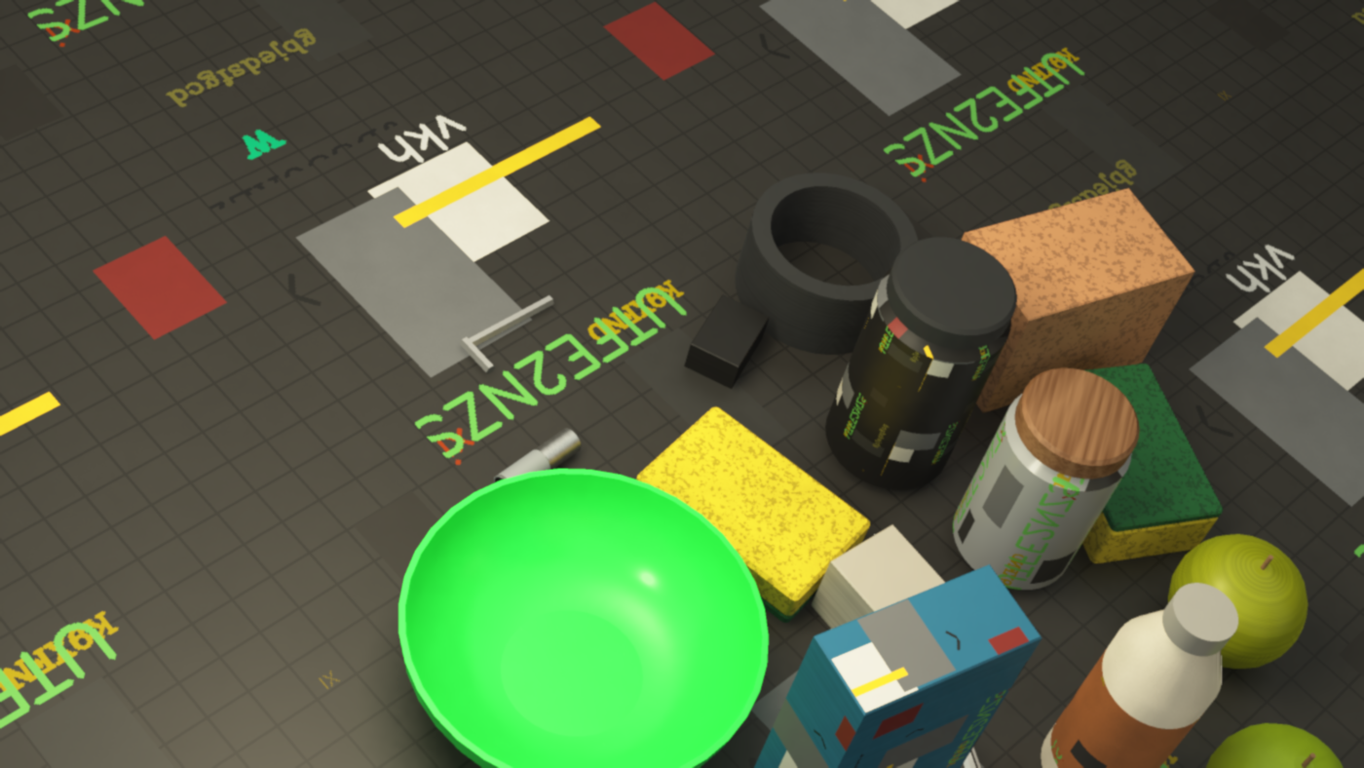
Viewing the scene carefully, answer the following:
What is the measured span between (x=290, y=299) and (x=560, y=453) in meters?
0.178

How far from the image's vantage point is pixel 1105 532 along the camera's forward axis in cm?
102.6

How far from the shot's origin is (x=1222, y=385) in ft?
3.756

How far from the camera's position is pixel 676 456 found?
100.8 centimetres

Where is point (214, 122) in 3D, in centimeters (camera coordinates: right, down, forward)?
(-27.3, -15.3, 112.8)

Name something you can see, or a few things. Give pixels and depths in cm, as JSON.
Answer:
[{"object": "bottle", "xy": [1147, 686], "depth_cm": 87.0}, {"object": "sponge", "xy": [759, 508], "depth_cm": 99.7}]

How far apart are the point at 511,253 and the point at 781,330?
161mm

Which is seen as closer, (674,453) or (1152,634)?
(1152,634)

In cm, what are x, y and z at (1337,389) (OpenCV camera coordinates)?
(39.3, 0.3, 116.0)

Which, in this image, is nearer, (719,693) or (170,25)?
(719,693)

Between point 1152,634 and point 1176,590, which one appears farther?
point 1176,590

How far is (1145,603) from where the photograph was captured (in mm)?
1035

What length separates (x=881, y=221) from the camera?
1.121 meters

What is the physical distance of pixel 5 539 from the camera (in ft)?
3.066

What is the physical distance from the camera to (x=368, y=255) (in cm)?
108.7

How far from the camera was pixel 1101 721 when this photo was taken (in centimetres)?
90.1

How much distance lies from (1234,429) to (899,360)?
0.871 feet

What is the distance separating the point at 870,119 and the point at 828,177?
0.125 m
